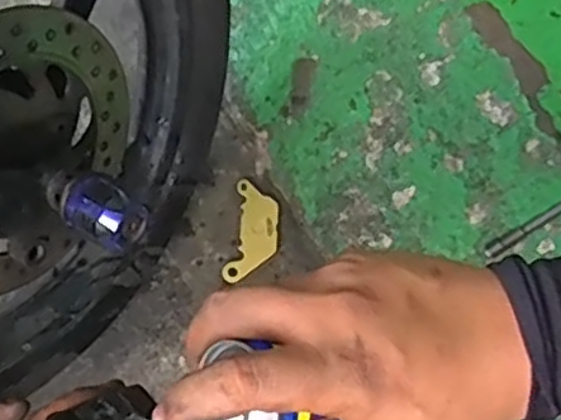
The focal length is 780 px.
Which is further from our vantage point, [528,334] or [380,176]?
[380,176]

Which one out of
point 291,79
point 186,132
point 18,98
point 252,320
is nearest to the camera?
point 252,320

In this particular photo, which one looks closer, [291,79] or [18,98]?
[18,98]

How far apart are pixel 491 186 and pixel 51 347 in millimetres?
389

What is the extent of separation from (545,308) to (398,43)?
436mm

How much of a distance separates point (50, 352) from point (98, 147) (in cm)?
18.2

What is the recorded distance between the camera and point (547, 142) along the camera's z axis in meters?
0.67

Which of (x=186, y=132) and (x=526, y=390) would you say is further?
(x=186, y=132)

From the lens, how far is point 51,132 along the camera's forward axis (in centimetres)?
47.9

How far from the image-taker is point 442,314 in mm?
310

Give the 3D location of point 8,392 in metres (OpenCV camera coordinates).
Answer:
(-0.206, 0.139, 0.572)

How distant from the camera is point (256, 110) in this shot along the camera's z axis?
74.0 cm

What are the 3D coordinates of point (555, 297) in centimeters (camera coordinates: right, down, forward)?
(11.1, 3.6, 31.4)

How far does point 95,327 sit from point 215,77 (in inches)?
8.95

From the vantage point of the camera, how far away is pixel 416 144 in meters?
0.69

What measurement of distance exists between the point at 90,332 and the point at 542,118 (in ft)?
1.38

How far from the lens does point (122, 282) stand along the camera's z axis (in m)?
0.65

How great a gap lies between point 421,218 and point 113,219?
32.9cm

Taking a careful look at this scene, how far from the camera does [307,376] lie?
0.908 feet

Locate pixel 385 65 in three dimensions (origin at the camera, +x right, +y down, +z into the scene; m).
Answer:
(0.092, -0.127, 0.706)

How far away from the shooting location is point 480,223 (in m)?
0.66

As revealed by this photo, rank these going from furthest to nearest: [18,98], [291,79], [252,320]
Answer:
1. [291,79]
2. [18,98]
3. [252,320]

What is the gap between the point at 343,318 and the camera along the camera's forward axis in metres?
0.29
